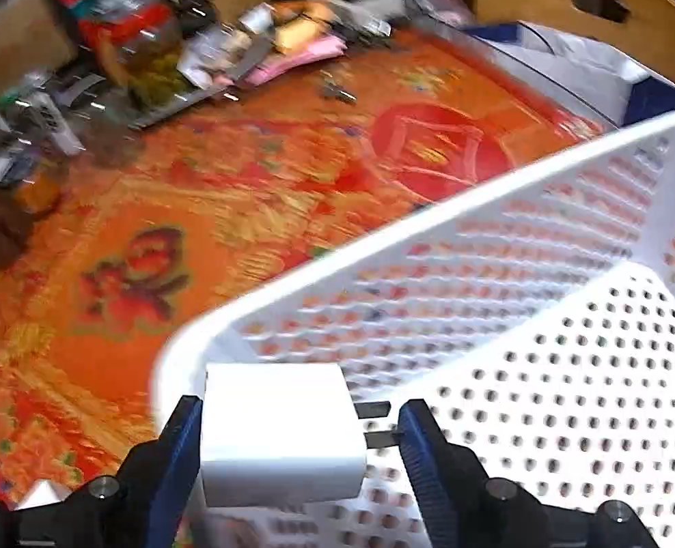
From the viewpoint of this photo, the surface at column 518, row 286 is 20.6 cm away.
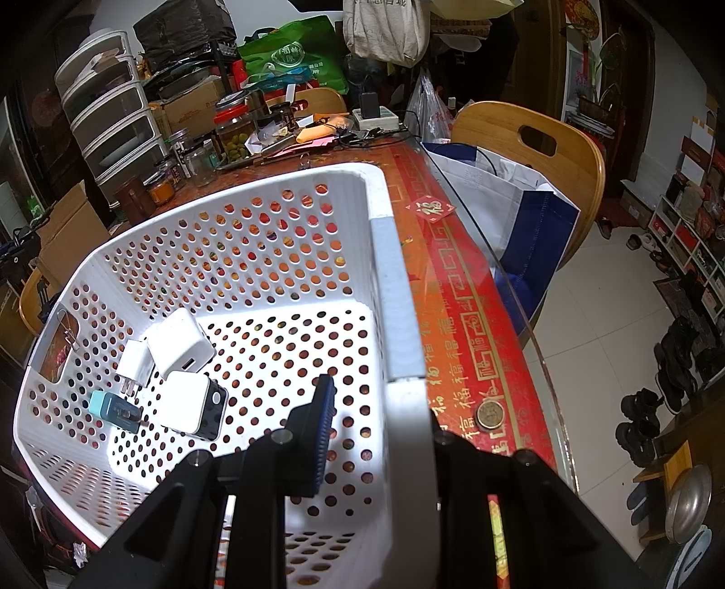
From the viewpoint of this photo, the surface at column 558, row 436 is 15.3 cm away.
